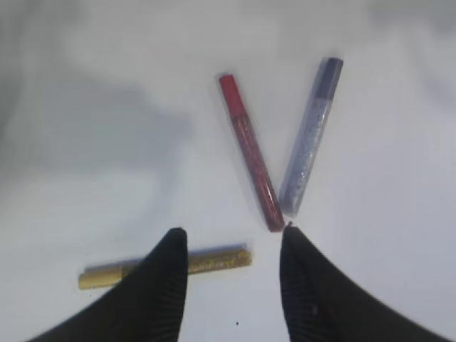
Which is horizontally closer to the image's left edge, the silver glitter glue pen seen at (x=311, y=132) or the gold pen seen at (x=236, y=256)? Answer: The gold pen.
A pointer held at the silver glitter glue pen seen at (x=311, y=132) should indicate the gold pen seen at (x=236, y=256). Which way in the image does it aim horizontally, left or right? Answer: Left.
